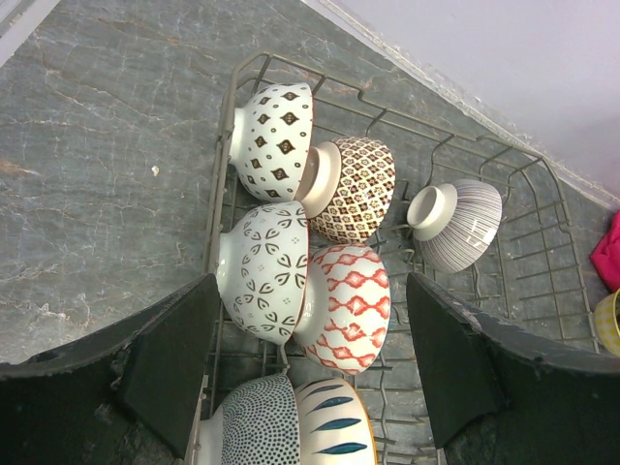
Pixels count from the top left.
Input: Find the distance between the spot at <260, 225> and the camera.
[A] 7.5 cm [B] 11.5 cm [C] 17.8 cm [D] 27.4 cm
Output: D
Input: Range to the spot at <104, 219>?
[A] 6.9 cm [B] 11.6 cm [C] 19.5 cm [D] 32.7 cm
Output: D
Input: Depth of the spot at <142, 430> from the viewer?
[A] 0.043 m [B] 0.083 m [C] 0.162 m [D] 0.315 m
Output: B
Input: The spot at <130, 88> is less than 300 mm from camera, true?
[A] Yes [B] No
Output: B
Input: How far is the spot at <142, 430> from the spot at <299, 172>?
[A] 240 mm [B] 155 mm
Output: A
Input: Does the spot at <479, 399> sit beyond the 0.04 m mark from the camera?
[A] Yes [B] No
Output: A
